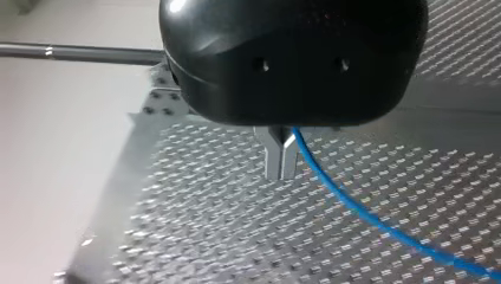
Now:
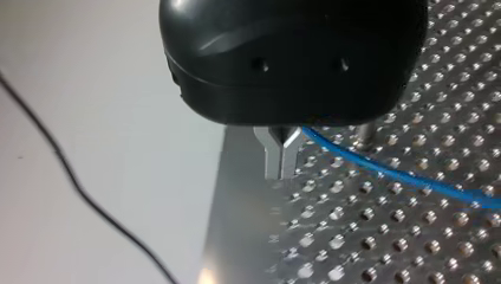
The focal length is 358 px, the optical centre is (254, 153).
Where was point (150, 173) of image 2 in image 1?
out of view
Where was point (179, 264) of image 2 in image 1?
out of view
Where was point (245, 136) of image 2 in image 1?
out of view
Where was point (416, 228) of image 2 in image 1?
out of view
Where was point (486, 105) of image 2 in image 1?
out of view
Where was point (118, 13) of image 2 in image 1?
[18, 165]
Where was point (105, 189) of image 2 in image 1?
out of view
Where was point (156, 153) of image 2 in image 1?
out of view
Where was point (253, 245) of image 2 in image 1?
out of view
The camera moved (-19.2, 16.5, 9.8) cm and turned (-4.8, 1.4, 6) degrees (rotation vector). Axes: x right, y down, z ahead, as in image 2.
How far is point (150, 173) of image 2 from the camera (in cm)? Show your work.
Same point in image 1: out of view, so can't triangulate
Depth ≈ 29.4 cm
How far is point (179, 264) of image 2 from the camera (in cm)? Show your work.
Same point in image 1: out of view, so can't triangulate
Depth ≈ 25.4 cm
